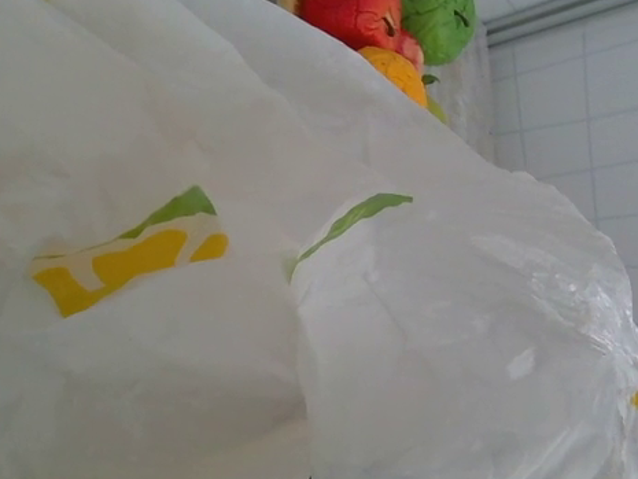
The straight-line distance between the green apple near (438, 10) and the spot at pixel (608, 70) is 0.45 metres.
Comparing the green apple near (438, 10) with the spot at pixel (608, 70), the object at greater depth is the spot at pixel (608, 70).
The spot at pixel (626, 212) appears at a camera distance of 0.70 metres.
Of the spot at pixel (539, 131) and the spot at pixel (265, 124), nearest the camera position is the spot at pixel (265, 124).
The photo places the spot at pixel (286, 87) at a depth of 0.25 metres.
